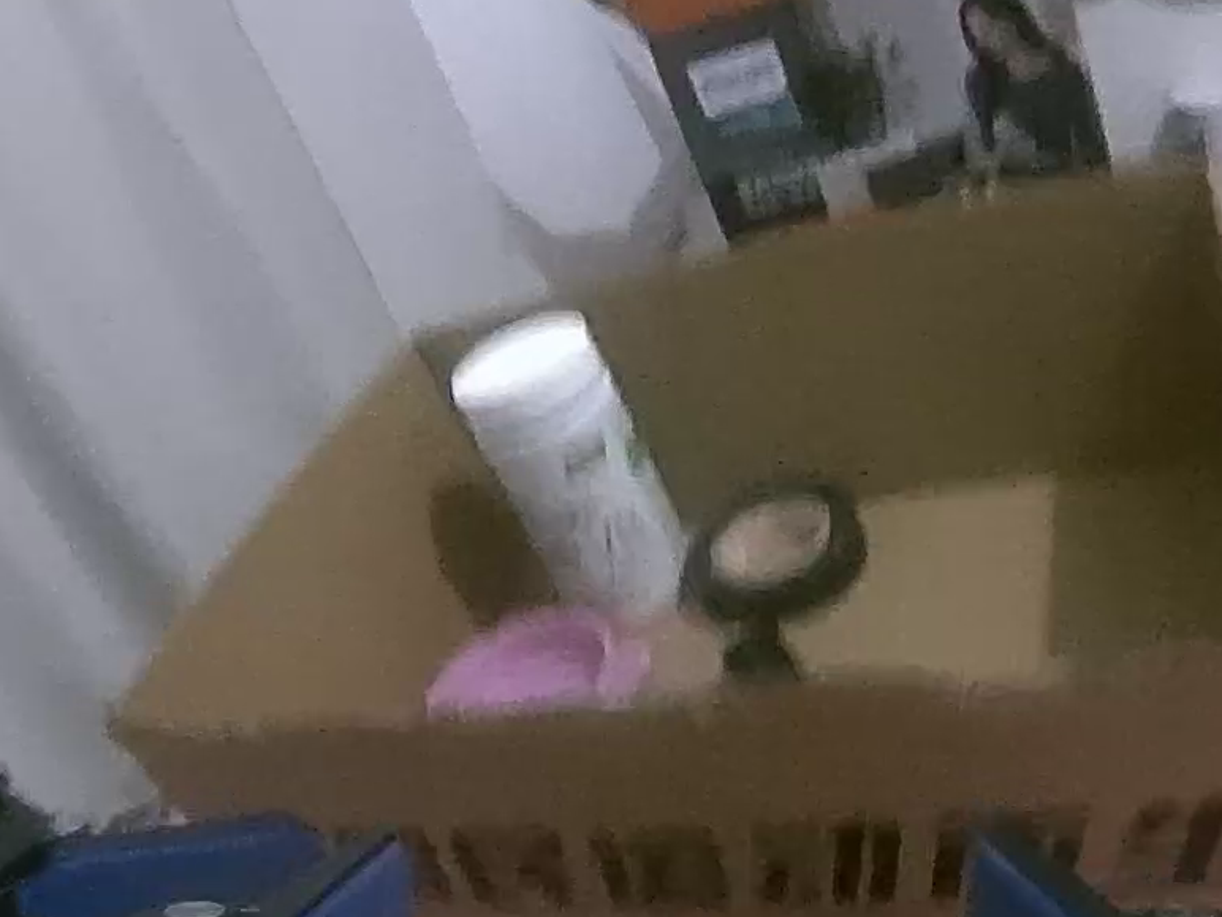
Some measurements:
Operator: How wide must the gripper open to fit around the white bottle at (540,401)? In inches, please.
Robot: 1.9 in
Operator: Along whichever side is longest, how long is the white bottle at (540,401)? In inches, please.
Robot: 4.5 in
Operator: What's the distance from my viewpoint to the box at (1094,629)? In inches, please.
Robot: 13.7 in
